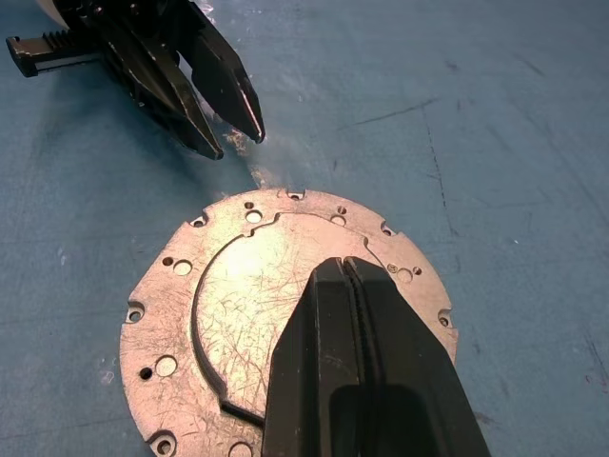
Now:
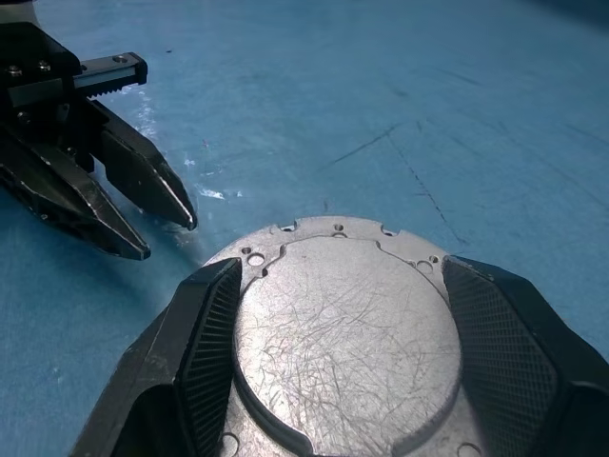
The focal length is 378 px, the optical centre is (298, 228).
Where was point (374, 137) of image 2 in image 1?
[408, 107]
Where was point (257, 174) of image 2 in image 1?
[281, 118]
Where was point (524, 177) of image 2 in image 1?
[544, 185]
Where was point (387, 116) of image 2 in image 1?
[430, 87]
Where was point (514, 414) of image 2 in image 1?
on the gripper
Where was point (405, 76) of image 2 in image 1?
[466, 47]
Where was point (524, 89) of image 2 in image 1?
[590, 90]
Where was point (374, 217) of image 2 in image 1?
[378, 187]
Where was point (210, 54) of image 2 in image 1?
out of view
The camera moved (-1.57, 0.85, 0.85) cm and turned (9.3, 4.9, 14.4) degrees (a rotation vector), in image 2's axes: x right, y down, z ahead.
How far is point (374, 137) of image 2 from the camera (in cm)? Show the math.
Match in image 1: (408, 107)
Lens distortion: small
With the camera's turn undone = (408, 107) rotated by (-9.3, -4.9, -14.4) degrees = (346, 155)
Parallax in x = 346 − 374 = -28 px
Pixels from centre = 346 − 298 = 48 px
Depth = (focal length × move right − pixels from centre × move ahead) ÷ parallax = (378 × (-1.57) − 48 × 0.85) ÷ (-28) = (-593.46 − 40.8) ÷ (-28) = -634.26 ÷ (-28) = 22.7 cm
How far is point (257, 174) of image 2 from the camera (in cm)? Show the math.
Match in image 1: (281, 118)
Lens distortion: small
With the camera's turn undone = (281, 118) rotated by (-9.3, -4.9, -14.4) degrees = (231, 192)
Parallax in x = 231 − 257 = -26 px
Pixels from centre = 231 − 298 = -67 px
Depth = (focal length × move right − pixels from centre × move ahead) ÷ parallax = (378 × (-1.57) − (-67) × 0.85) ÷ (-26) = (-593.46 − (-56.95)) ÷ (-26) = -536.51 ÷ (-26) = 20.6 cm
